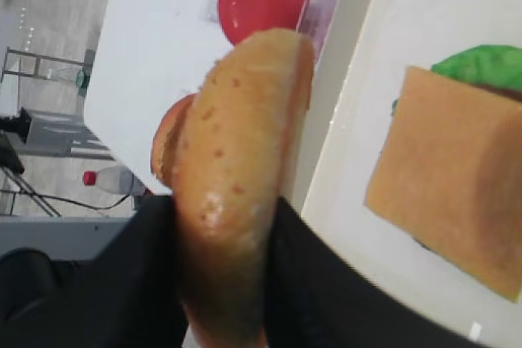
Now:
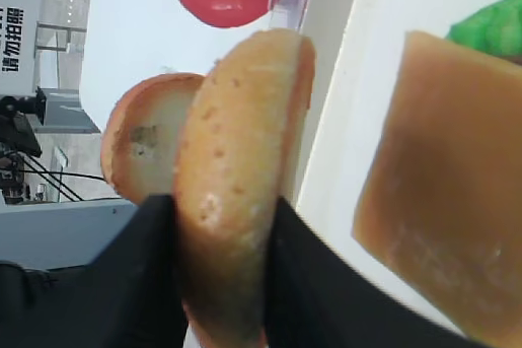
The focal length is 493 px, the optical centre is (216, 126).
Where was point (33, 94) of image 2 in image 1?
[17, 115]
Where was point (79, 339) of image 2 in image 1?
on the gripper
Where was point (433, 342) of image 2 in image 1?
on the gripper
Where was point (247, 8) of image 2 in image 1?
hidden
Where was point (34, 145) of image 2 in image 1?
[17, 162]
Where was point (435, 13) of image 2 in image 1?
[416, 58]
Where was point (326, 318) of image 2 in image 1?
on the gripper
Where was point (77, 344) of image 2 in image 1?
on the gripper
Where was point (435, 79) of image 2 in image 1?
[424, 98]
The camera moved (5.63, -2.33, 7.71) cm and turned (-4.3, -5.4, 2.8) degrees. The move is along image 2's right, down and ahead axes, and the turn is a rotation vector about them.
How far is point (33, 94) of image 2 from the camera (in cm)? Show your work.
In image 1: (17, 115)
Lens distortion: small
Without the rotation = (17, 115) rotated by (4.3, 5.4, -2.8) degrees = (67, 87)
Disparity in x = 67 - 33 = 34 px
Pixels from centre = 67 - 216 = -149 px
Depth = (focal length * move right - pixels from centre * move ahead) / disparity = (493 * 5.63 - (-149) * 7.71) / 34 = (2775.59 - (-1148.79)) / 34 = 3924.38 / 34 = 115.4 cm
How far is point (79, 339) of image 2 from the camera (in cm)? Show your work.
In image 1: it moves with the camera, so can't triangulate
Depth by eye ≈ 6.2 cm
